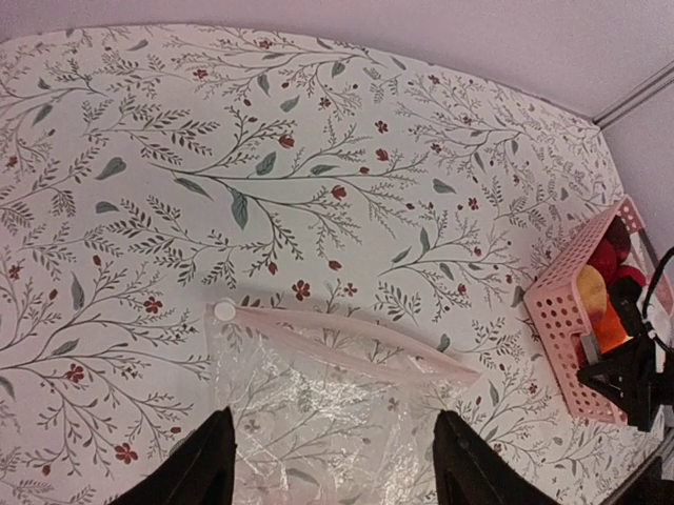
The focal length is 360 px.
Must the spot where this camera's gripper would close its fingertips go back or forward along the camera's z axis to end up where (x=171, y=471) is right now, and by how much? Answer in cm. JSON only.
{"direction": "back", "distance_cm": 3.3}

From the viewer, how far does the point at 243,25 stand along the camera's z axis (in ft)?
1.26

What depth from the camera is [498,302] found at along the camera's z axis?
378 millimetres

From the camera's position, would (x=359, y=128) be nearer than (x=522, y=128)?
Yes

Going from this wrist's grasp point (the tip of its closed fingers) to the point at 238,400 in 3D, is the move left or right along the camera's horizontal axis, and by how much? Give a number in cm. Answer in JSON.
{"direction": "left", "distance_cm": 7.7}

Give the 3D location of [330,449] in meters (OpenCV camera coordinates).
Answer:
(-0.003, 0.173, 0.275)

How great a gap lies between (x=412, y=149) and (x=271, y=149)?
0.16m

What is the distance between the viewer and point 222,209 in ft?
1.01

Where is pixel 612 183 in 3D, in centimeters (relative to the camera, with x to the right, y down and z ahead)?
(57.0, -13.2, 57.5)

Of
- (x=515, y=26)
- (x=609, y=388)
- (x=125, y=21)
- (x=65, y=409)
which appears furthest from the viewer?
(x=515, y=26)

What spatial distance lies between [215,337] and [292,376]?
71 mm

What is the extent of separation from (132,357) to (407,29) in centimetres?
49.9

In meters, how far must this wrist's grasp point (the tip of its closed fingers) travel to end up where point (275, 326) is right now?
0.20

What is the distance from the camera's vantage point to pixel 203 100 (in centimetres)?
33.3

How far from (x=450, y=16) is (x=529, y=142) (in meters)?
0.23

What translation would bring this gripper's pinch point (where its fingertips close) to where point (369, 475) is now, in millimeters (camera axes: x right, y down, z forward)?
(31, 152, 184)

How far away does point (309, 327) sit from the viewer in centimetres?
29.8

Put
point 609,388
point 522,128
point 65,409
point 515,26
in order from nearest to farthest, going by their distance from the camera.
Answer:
point 65,409 → point 609,388 → point 515,26 → point 522,128

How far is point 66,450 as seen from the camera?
203mm

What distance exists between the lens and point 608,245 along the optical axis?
1.275 ft

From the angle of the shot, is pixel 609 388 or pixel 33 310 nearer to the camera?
pixel 33 310

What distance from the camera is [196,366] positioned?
0.26 m

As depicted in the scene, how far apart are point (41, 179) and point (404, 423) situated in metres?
0.41

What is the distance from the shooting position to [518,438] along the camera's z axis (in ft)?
1.10

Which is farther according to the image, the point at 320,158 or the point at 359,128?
the point at 359,128

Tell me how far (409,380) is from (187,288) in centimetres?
21.4

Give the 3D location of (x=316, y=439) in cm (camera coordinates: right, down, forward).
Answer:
(-1.5, 16.2, 27.5)
